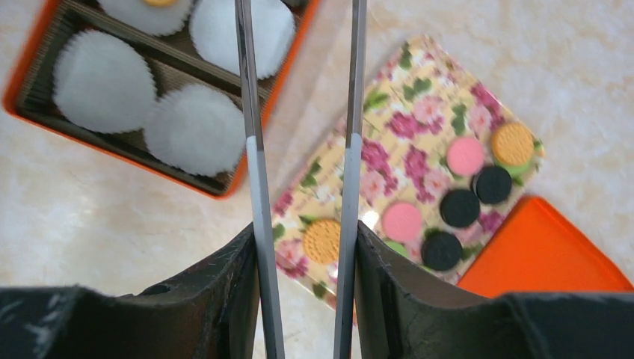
Q1. If this photo were flipped top to bottom, which half would the part of the floral tray at (430, 105) appear in, left or right?
[A] left [B] right
A1. B

Q2. If the left half of the photo were blacked out, could you still see the orange lid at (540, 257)?
[A] yes [B] no
A2. A

Q3. Going to the orange lid and then back again, does the gripper move rightward first, in the camera's view?
[A] no [B] yes
A3. B

Q4. Hooking the floral tray at (430, 105) and towing it rightward across the picture would take it which way, toward the centre or away from the centre?
[A] away from the centre [B] toward the centre
A4. A

